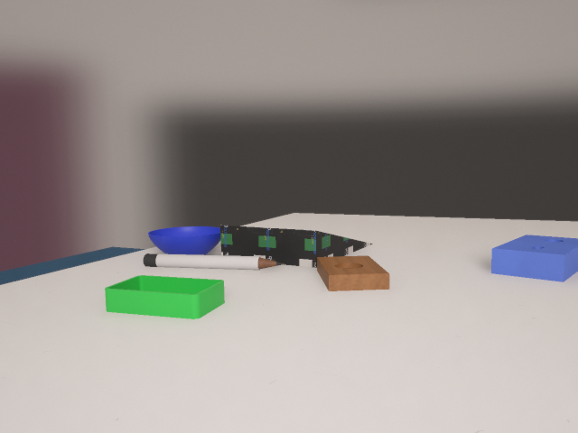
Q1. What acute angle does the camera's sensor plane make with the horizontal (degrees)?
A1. 84 degrees

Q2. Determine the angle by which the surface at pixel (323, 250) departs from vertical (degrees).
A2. 0 degrees

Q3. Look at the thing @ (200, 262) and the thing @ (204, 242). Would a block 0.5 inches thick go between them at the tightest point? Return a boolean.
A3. true

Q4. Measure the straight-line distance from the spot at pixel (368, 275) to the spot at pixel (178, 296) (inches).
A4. 6.0 inches

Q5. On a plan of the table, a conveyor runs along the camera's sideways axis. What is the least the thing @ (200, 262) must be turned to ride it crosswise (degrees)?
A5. 77 degrees

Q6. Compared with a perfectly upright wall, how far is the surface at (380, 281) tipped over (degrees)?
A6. 0 degrees

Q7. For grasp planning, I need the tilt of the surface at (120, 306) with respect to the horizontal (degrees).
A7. 90 degrees

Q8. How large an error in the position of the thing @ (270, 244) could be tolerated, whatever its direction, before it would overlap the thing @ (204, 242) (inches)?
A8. 0.4 inches

